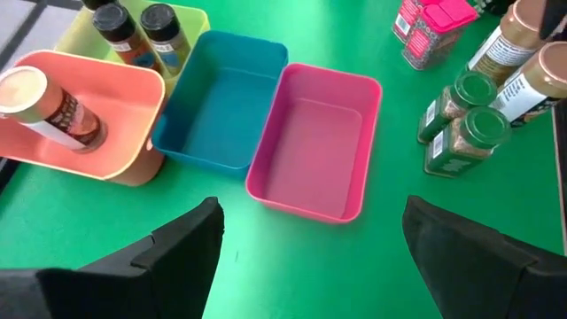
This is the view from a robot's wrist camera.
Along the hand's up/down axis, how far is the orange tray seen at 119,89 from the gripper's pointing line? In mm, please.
up: 16 mm
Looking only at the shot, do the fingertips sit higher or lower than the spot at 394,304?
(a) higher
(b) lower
(a) higher
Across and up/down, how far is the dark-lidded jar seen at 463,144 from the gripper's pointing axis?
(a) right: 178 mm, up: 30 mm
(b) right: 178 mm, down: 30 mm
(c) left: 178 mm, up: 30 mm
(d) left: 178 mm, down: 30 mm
(b) right: 178 mm, down: 30 mm
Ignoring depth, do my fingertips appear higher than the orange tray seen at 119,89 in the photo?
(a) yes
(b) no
(b) no
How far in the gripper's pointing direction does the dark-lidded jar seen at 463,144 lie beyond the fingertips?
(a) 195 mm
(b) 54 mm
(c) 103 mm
(a) 195 mm
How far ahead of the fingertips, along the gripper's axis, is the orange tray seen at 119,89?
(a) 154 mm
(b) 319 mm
(b) 319 mm
